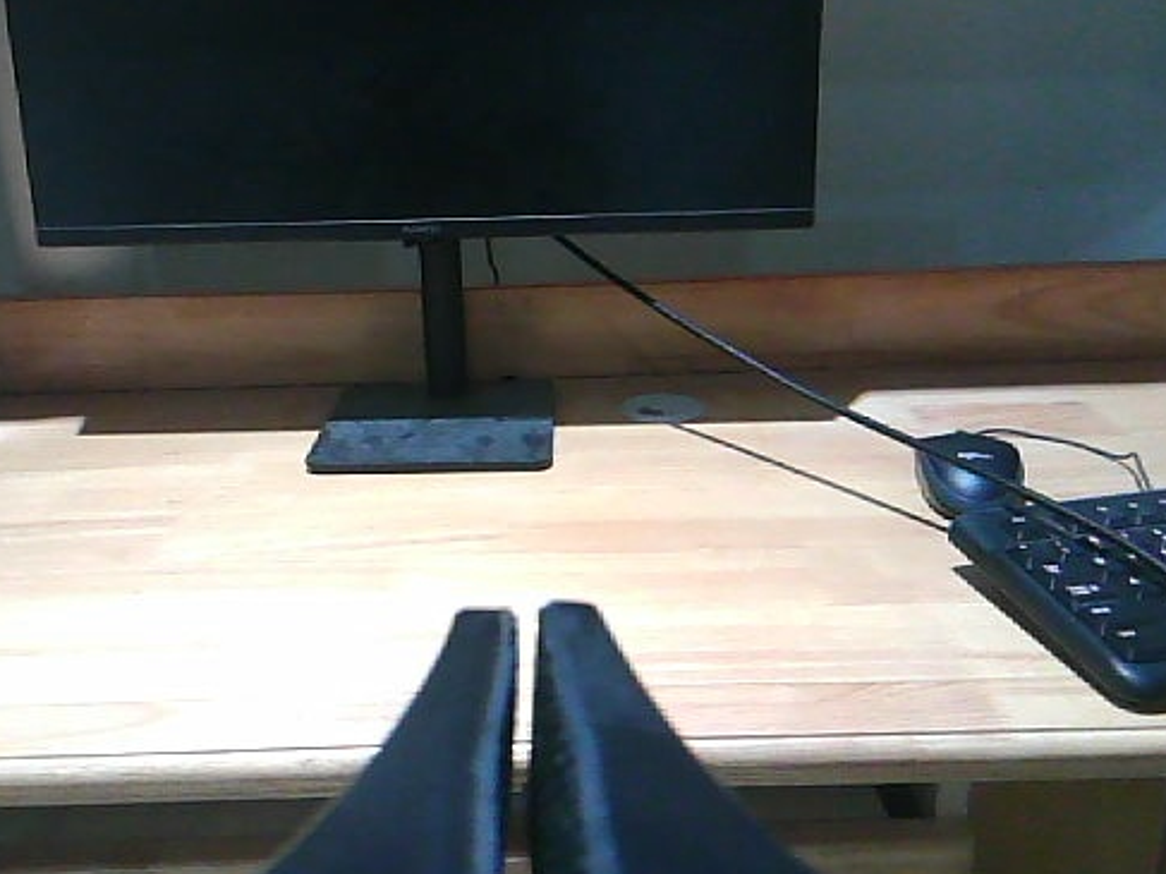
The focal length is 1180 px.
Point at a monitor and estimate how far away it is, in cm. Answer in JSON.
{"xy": [408, 37], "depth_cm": 79.6}
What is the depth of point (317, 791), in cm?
52.4
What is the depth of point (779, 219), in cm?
83.5
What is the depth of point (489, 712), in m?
0.093
